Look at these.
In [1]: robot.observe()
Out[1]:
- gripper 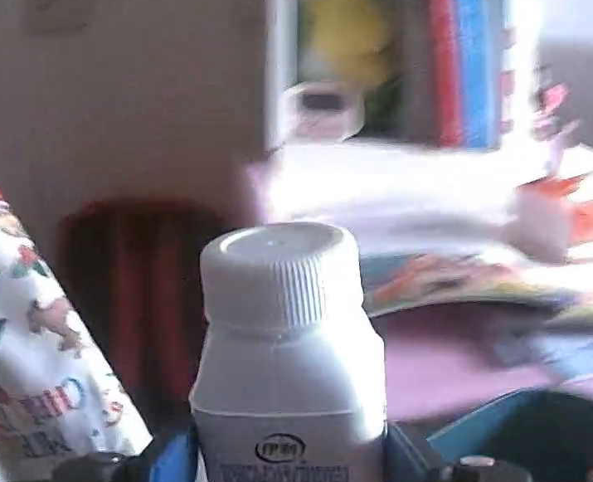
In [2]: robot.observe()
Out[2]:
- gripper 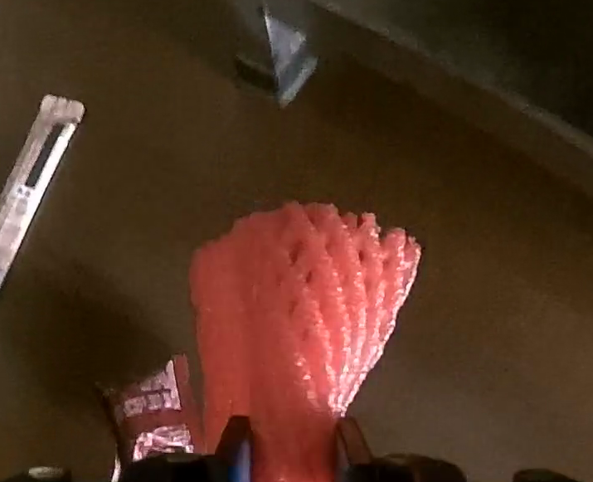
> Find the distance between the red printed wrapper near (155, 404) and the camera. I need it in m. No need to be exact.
0.27
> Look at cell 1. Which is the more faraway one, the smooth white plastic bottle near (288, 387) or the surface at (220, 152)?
surface at (220, 152)
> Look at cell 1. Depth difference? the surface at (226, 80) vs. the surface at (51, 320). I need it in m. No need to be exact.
0.64
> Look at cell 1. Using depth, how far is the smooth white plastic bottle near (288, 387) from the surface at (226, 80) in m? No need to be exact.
0.79
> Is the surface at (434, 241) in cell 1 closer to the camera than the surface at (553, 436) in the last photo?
No.
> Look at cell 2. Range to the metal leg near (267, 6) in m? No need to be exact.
0.25
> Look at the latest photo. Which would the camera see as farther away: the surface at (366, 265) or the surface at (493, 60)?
surface at (493, 60)
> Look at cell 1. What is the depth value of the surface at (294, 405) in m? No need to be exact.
0.11
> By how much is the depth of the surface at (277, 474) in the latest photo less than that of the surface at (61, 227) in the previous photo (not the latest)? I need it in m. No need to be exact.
0.75
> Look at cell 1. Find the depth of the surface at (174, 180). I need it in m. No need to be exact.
0.88
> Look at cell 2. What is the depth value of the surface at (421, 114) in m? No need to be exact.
0.30
